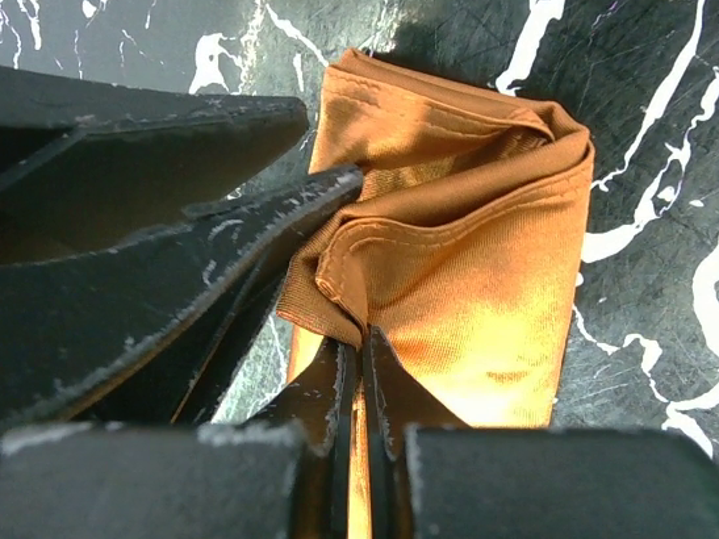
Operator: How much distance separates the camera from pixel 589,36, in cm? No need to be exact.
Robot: Approximately 13 cm.
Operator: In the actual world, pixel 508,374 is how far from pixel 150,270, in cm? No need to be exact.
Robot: Approximately 12 cm.
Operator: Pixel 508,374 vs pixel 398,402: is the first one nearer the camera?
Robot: No.
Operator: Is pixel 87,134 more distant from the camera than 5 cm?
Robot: Yes.
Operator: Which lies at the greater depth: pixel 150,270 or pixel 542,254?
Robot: Pixel 542,254.
